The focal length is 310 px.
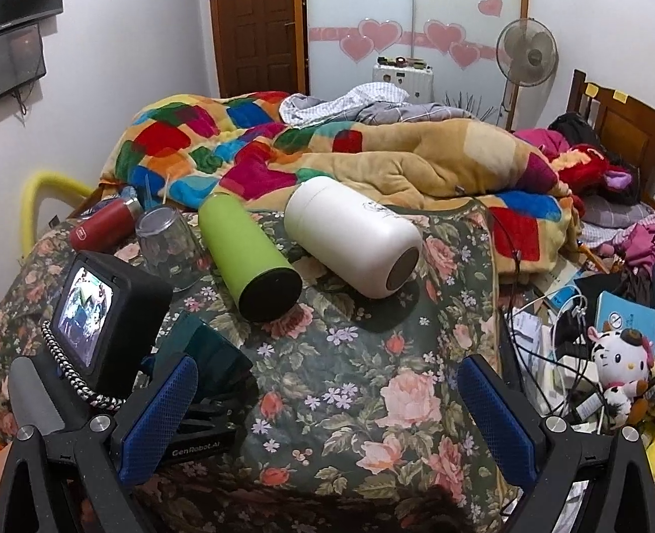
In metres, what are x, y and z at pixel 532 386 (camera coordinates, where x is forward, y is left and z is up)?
(0.384, -0.322, -0.186)

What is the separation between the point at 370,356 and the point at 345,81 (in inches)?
80.91

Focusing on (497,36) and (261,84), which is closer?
(497,36)

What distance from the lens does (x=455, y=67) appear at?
1626mm

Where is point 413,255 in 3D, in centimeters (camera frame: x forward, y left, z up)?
(27.7, -7.8, 1.0)

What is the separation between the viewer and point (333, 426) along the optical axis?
22.1 centimetres

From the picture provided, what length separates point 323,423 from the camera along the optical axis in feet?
0.73

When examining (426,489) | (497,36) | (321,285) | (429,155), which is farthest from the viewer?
(497,36)

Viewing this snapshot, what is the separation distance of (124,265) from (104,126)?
5.872ft

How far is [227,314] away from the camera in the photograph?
30.1cm

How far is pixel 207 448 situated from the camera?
15.0cm

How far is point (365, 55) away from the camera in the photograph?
1.69 meters

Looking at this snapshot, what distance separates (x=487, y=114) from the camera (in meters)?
1.73

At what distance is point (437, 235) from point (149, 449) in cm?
40.0

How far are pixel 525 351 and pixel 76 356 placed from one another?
21.52 inches

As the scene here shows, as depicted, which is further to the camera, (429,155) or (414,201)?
(429,155)

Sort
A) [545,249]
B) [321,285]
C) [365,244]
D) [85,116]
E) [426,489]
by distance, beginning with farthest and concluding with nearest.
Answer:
[85,116]
[545,249]
[321,285]
[365,244]
[426,489]

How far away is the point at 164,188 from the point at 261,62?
2.27 meters

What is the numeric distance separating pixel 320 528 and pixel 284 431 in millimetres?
134

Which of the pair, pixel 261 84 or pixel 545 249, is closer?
pixel 545 249

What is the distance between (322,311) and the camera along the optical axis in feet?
0.99

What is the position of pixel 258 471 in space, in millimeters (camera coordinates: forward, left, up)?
(195, 52, -155)

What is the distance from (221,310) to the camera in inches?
12.06
